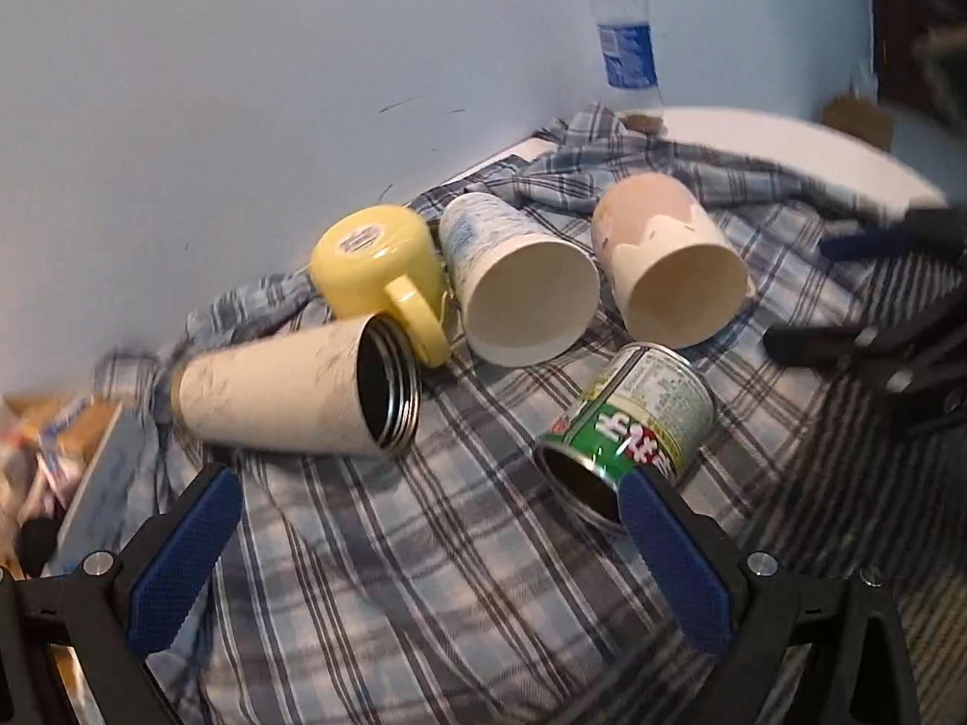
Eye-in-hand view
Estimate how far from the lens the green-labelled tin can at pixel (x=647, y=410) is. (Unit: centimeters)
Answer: ~17.5 cm
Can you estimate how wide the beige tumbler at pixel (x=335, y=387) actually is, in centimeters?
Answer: ~7.1 cm
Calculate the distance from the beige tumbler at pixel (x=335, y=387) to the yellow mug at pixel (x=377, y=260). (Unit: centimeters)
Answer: ~8.8 cm
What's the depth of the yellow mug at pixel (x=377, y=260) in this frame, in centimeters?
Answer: ~27.5 cm
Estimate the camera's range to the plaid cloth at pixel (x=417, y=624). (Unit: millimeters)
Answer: ~193 mm
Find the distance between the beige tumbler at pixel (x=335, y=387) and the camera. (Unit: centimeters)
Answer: ~22.8 cm
